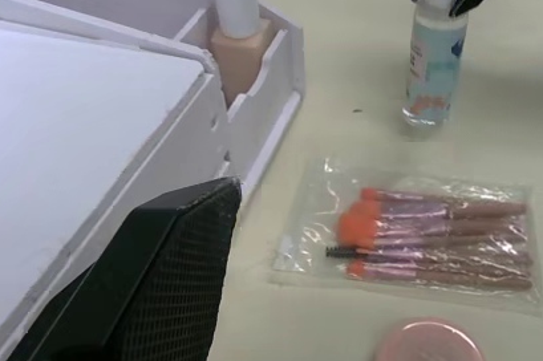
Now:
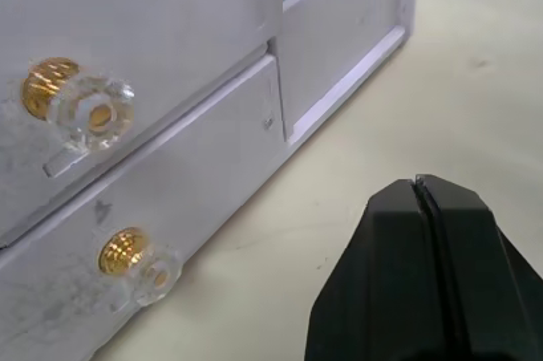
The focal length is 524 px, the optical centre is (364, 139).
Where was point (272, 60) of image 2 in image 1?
[228, 163]
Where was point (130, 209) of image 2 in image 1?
hidden
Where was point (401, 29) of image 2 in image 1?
[297, 95]
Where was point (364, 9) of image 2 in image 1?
[272, 94]
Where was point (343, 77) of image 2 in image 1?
[265, 144]
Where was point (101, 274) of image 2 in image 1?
hidden
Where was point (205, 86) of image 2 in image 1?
hidden
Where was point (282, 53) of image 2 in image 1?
[231, 153]
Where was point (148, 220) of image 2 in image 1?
hidden
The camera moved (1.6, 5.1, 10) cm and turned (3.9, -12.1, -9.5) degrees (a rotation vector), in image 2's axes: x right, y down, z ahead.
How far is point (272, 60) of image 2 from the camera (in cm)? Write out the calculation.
Same point in image 1: (228, 163)
Lens distortion: small
Corrected for the turn = (228, 163) rotated by (-3.9, 12.1, 9.5) degrees = (336, 184)
Disparity in y = 184 − 60 = 124 px
Pixels from centre = 184 − 139 = 45 px
Depth = (focal length × move down − pixels from centre × move ahead) / disparity = (524 × 5.1 − 45 × 10) / 124 = (2672.4 − 450) / 124 = 2222.4 / 124 = 17.9 cm
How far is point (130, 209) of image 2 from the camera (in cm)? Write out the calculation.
Same point in image 1: hidden, so can't triangulate
Depth ≈ 14.3 cm
